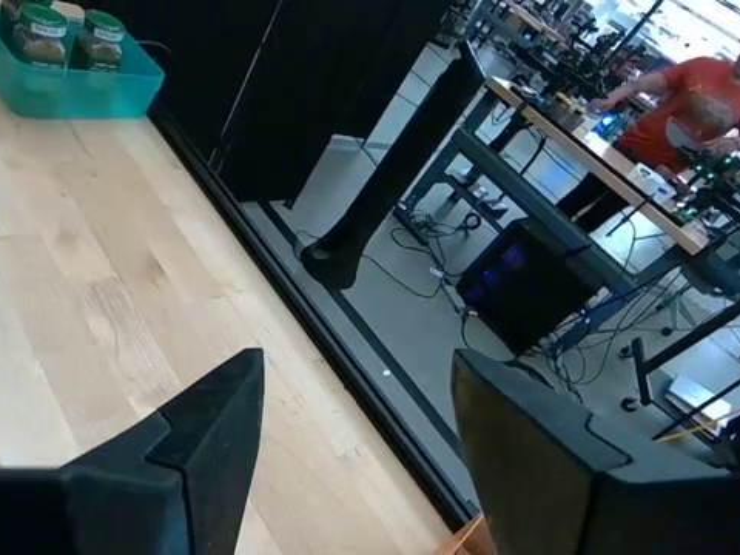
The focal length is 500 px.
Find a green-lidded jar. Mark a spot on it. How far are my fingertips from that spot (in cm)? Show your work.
Where the fingertips would meet: at (358, 366), depth ≈ 10.9 cm
Green-lidded jar: at (96, 54), depth ≈ 57.6 cm
Forward = object depth - fingertip depth = 57.6 - 10.9 = 46.7 cm
Right of the fingertips ≈ -25.8 cm
Down from the fingertips ≈ -28.1 cm
Total distance = √(forward² + right² + down²) = √(46.7² + (-25.8)² + (-28.1)²) = 60.3 cm
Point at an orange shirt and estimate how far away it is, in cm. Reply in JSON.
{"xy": [709, 107], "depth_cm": 230.9}
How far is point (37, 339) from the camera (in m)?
0.39
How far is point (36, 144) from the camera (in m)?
0.54
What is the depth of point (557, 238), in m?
2.22
